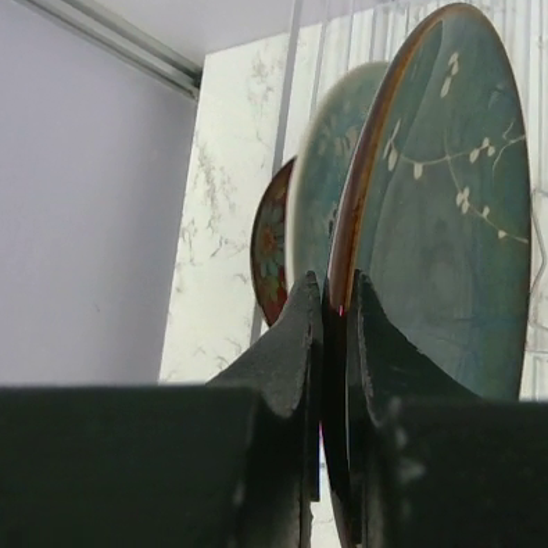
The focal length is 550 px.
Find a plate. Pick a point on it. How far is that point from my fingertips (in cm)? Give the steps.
Where the fingertips would meet: pixel (340, 284), depth ≈ 14.9 cm
Plate: pixel (269, 228), depth ≈ 35.2 cm
Ahead = object depth − fingertip depth = 35.2 − 14.9 = 20.3 cm
Right of the fingertips ≈ -4.8 cm
Down from the fingertips ≈ -1.1 cm
Distance = √(ahead² + right² + down²) = √(20.3² + (-4.8)² + (-1.1)²) = 20.9 cm
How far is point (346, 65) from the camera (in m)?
0.529
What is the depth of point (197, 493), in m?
0.031
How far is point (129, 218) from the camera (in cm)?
60.7
